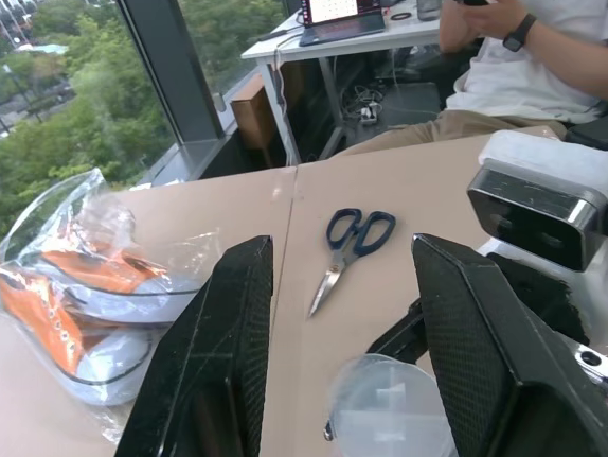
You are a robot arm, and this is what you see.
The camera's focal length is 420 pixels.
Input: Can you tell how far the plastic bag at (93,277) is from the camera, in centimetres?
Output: The plastic bag at (93,277) sits about 39.7 centimetres away.
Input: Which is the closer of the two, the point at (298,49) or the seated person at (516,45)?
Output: Should be the seated person at (516,45).
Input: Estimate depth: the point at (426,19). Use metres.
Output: It's about 1.283 metres away.
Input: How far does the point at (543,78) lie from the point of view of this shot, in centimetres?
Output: It's about 87.9 centimetres away.
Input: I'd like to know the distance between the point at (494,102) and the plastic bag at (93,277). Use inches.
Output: It comes to 34.6 inches.
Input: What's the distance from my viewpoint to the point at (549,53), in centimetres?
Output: About 82.4 centimetres.
